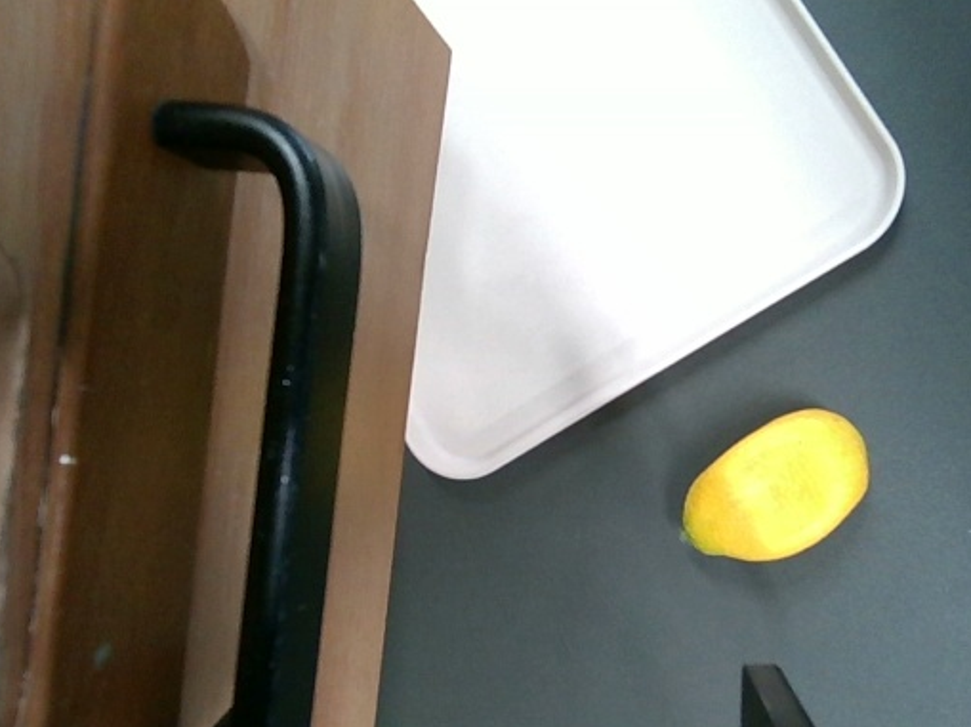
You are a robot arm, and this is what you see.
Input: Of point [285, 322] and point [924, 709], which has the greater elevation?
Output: It's point [285, 322].
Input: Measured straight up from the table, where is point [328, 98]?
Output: Its height is 21.9 centimetres.
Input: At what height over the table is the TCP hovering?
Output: The drop is 21.0 centimetres.
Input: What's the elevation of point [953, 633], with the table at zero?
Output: It's 0.0 centimetres up.
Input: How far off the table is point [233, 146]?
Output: Its height is 26.3 centimetres.
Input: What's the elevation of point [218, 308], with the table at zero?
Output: Its height is 24.5 centimetres.
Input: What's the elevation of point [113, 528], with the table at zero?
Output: Its height is 26.5 centimetres.
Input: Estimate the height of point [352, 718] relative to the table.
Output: Its height is 19.8 centimetres.
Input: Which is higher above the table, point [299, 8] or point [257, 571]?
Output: Point [257, 571] is higher.
